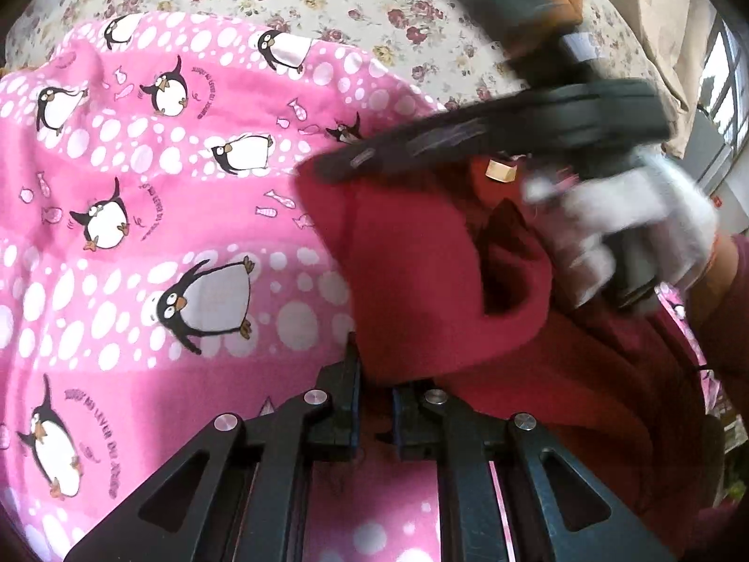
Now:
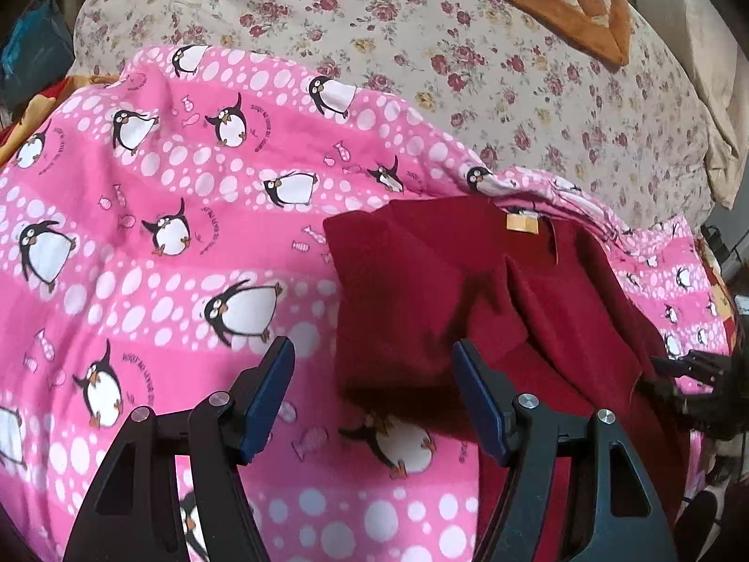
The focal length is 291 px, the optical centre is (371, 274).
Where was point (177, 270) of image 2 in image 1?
[116, 265]
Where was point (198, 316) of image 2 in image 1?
[150, 319]
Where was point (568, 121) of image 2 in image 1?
hidden
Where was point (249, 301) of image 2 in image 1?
[213, 287]
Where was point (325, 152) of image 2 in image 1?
[278, 113]
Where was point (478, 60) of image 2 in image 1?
[436, 15]
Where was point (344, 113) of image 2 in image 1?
[298, 68]
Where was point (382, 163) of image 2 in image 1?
[342, 121]
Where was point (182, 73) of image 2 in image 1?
[114, 45]
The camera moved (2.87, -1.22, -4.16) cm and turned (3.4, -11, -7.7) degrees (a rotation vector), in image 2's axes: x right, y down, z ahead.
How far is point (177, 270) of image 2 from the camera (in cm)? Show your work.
In image 1: (116, 265)
Lens distortion: too large to triangulate
Depth ≈ 18.6 cm
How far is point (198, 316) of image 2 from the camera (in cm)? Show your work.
In image 1: (150, 319)
Lens distortion: too large to triangulate
Depth ≈ 16.5 cm
